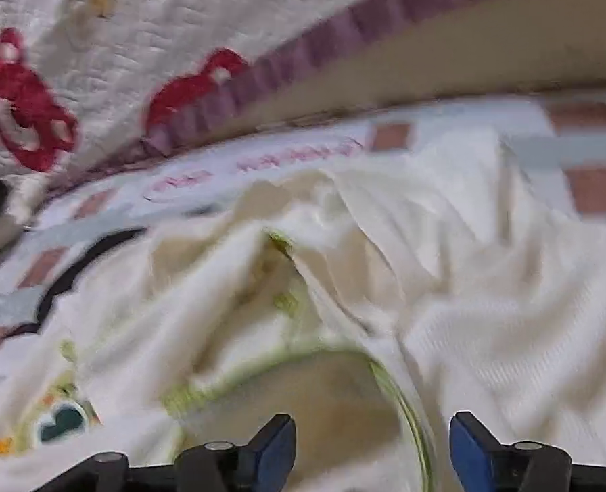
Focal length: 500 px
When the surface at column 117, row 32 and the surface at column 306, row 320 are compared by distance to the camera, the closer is the surface at column 306, row 320.
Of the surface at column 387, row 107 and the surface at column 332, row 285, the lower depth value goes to the surface at column 332, row 285.
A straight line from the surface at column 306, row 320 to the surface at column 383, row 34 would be 0.348 metres long.
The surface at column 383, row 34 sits 0.509 metres from the camera.
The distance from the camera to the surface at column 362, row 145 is 0.511 metres.
